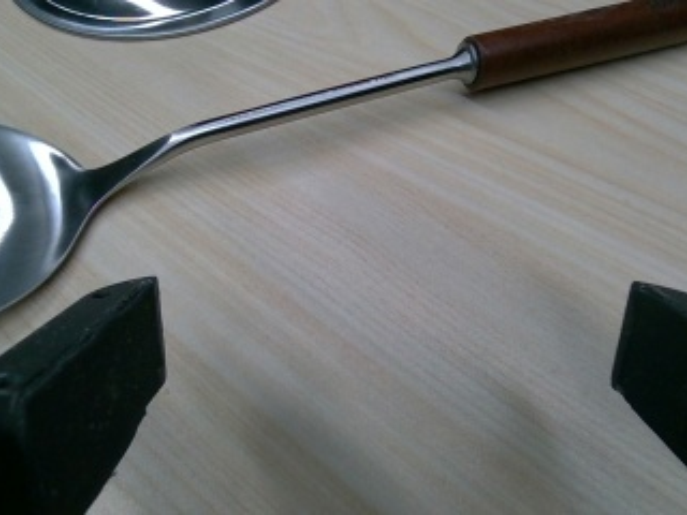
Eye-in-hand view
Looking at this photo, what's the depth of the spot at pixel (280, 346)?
12.5 cm.
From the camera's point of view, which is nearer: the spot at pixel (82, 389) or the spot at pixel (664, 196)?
The spot at pixel (82, 389).
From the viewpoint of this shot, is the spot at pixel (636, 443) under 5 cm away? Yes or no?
No.
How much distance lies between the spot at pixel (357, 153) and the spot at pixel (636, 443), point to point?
11.2 cm.
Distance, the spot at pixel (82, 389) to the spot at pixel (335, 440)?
6.6 cm.
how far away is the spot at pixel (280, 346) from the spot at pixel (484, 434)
5.6 cm.
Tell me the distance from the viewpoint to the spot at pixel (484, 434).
11.3 cm.
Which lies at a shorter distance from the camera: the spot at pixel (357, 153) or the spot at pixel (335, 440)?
The spot at pixel (335, 440).
